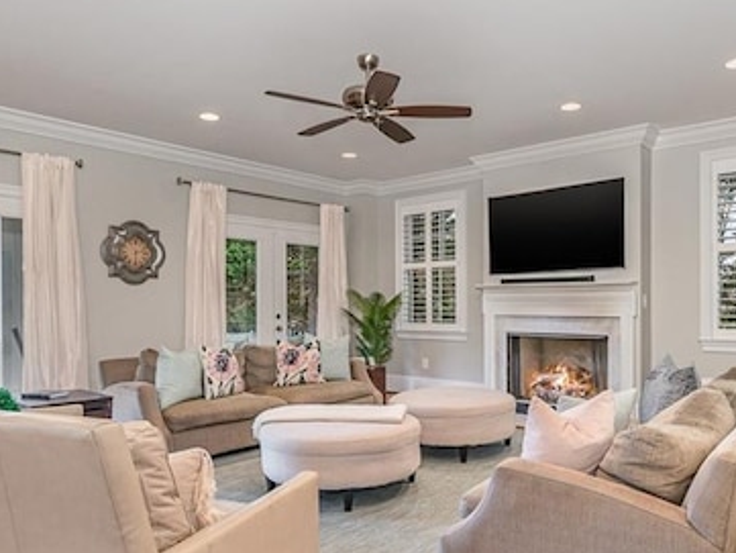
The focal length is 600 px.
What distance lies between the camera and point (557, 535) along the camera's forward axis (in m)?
1.94

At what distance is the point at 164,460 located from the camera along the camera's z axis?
1.59 m

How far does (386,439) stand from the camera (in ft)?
11.0

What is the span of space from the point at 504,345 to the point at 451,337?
3.11 feet

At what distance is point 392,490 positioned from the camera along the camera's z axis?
364cm

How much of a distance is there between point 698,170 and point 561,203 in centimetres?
118

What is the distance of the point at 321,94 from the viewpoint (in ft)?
14.3

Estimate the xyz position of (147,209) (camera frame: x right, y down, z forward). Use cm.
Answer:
(-199, -60, 577)

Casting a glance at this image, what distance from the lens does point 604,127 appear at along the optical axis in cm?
514

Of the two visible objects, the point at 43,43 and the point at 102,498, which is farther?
the point at 43,43

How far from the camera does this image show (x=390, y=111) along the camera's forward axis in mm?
3354

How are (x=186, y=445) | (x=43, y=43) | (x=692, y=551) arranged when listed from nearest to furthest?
(x=692, y=551), (x=43, y=43), (x=186, y=445)

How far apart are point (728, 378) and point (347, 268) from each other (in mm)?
5181

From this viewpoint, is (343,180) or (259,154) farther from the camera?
(343,180)

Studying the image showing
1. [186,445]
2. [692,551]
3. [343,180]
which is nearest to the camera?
[692,551]

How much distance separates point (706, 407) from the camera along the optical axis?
218cm

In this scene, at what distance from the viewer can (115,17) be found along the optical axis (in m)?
3.34

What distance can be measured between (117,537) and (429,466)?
3.11 m

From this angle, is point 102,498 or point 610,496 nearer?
point 102,498

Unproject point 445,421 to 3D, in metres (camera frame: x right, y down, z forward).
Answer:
(0.56, 1.02, 4.18)

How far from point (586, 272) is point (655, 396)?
269 centimetres

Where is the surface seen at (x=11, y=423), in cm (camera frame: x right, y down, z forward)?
(-74, 31, 132)

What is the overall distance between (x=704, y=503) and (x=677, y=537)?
0.14 m
